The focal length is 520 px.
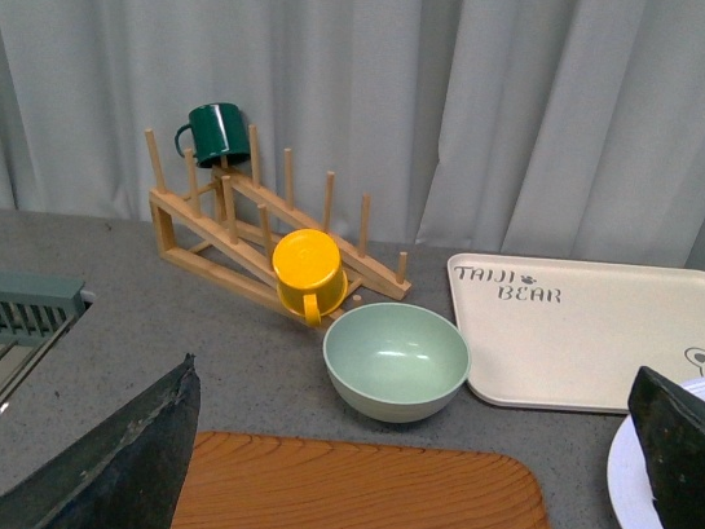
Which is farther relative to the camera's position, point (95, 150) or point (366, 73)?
point (95, 150)

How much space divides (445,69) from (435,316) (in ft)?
1.040

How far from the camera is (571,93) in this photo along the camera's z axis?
618 mm

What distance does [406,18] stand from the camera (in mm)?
598

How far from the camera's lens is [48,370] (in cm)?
50.9

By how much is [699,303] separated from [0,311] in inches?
35.08

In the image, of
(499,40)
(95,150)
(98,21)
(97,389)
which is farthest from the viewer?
(95,150)

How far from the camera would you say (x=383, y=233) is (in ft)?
2.453

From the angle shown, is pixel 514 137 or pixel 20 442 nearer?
pixel 20 442

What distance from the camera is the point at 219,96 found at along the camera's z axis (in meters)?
0.689

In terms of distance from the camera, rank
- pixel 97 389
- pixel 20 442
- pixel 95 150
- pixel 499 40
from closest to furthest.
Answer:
1. pixel 20 442
2. pixel 97 389
3. pixel 499 40
4. pixel 95 150

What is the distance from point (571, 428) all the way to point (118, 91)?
2.244ft

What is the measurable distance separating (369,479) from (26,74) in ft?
2.152

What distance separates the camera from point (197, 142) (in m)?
0.685

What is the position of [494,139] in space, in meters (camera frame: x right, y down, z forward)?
(0.185, -0.163, 0.674)

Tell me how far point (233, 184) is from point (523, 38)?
1.332 feet

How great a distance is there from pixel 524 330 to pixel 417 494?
272mm

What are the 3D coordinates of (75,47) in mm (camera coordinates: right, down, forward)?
(-347, -272, 661)

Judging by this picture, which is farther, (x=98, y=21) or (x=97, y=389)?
(x=98, y=21)

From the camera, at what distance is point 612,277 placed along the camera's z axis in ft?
2.348

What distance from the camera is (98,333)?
0.560 meters

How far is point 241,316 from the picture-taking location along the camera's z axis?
0.597 meters

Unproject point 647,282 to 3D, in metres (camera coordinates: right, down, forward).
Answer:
(0.412, 0.025, 0.708)
